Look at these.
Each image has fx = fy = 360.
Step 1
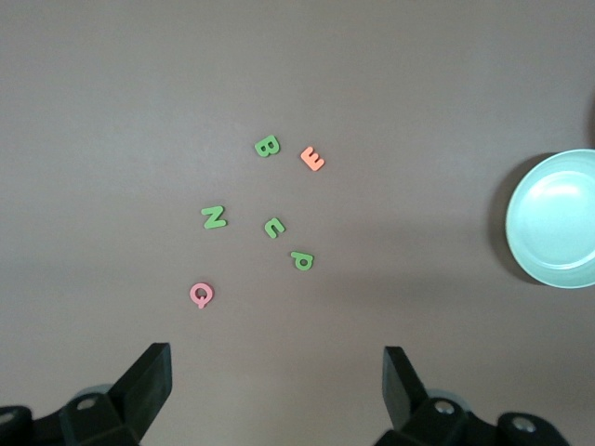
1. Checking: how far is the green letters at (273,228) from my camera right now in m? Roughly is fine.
0.53 m
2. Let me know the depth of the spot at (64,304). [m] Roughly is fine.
0.54 m
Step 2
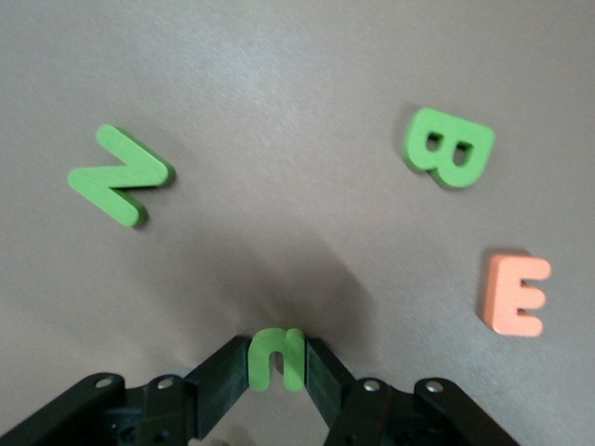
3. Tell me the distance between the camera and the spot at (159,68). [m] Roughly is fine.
0.14 m
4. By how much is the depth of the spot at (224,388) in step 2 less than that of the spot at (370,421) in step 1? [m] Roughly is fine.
0.44 m
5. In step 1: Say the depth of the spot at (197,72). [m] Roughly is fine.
0.50 m
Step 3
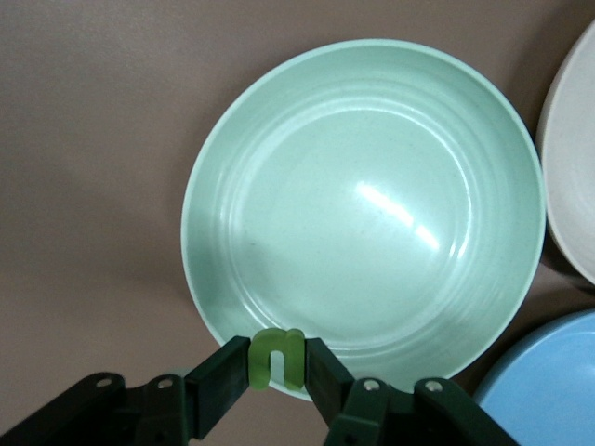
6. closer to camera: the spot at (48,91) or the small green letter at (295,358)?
the small green letter at (295,358)
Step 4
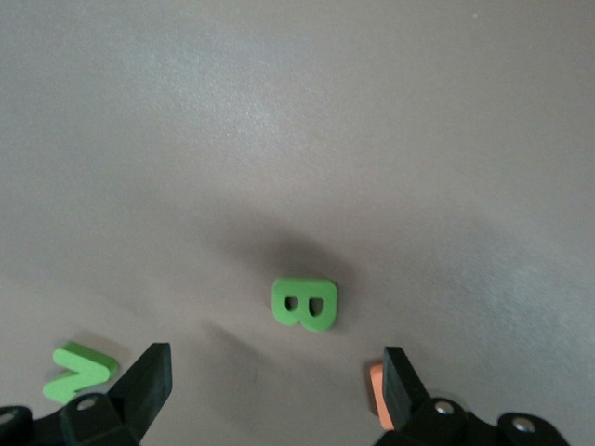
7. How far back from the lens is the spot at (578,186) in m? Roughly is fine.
0.17 m
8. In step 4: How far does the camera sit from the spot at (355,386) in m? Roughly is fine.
0.19 m
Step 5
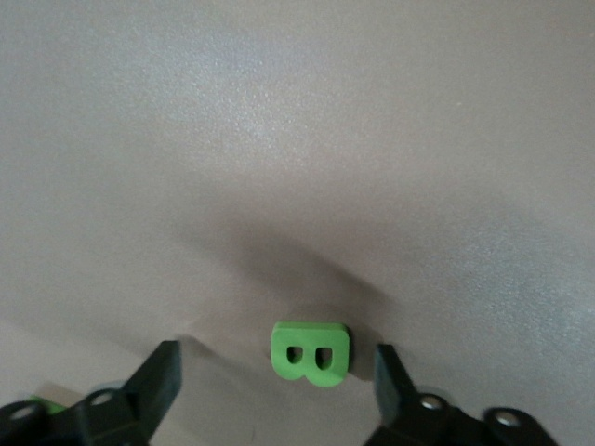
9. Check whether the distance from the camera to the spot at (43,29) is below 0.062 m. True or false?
false
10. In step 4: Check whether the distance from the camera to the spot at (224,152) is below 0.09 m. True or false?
false
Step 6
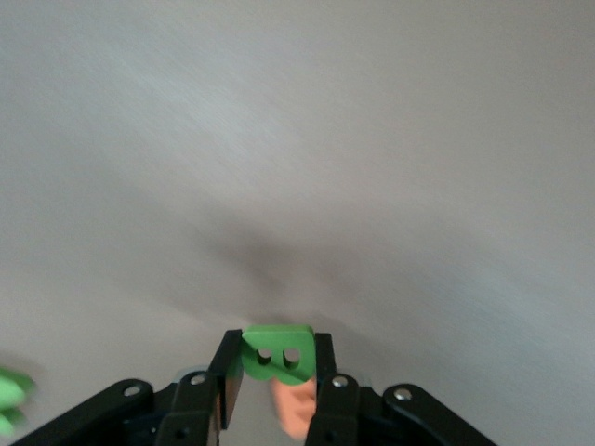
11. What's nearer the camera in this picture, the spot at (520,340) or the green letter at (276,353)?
the green letter at (276,353)
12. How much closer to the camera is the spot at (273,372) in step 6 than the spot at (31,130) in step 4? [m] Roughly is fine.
0.03 m
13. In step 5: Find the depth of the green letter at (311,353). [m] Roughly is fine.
0.14 m
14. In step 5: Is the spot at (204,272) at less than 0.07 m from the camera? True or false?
false
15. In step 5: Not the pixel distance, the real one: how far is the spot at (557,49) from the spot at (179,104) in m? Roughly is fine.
0.14 m
